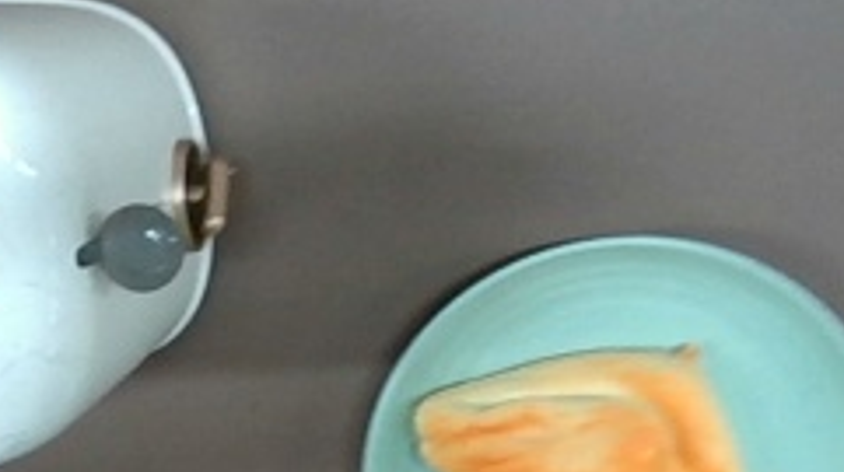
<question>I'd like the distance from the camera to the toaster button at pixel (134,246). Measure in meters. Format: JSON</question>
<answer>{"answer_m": 0.37}</answer>
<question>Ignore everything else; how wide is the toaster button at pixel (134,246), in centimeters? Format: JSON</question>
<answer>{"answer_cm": 2}</answer>
